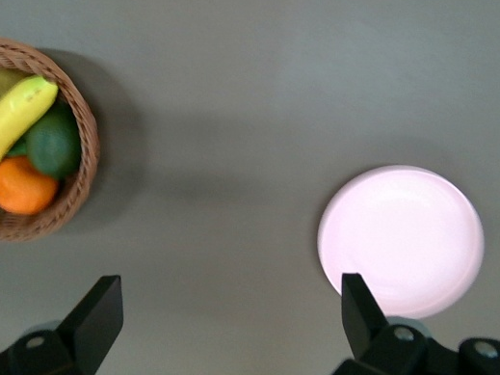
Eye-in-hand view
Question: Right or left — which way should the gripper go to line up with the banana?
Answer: left

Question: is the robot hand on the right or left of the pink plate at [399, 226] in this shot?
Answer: left

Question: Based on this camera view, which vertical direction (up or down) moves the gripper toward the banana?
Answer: up

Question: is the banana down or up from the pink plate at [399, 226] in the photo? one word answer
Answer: up

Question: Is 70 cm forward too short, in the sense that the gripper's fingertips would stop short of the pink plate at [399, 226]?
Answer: no

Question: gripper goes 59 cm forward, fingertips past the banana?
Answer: yes

